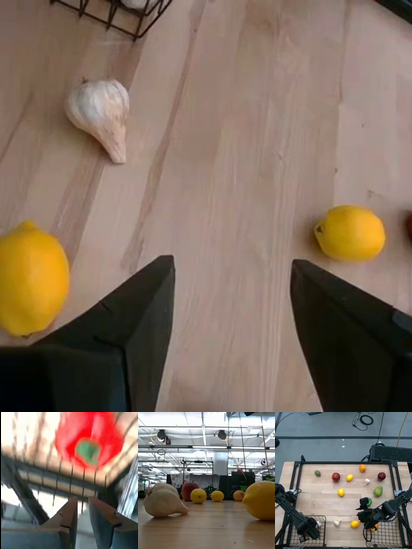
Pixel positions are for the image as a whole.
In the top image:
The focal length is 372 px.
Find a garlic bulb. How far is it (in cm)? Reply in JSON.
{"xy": [99, 111], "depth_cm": 27.5}
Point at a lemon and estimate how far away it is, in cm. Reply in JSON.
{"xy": [26, 278], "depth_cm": 21.6}
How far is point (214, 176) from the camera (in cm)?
34.3
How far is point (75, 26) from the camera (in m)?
0.327
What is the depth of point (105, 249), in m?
0.285
